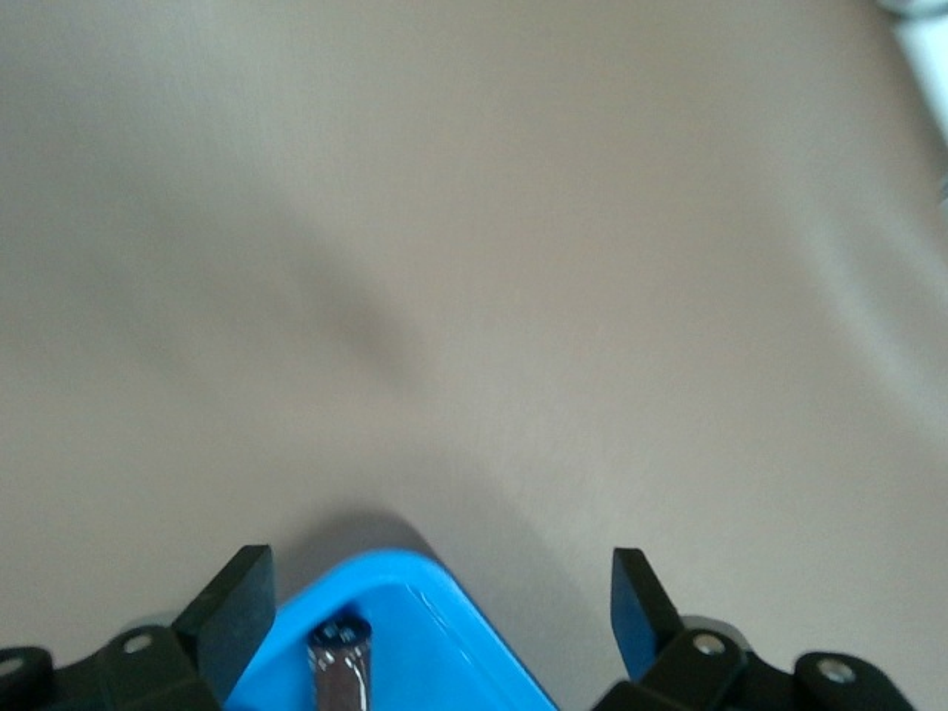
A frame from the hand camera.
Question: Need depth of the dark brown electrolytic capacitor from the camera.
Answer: About 25.1 centimeters.

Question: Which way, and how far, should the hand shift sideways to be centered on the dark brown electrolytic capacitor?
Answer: Left 5.0 centimeters.

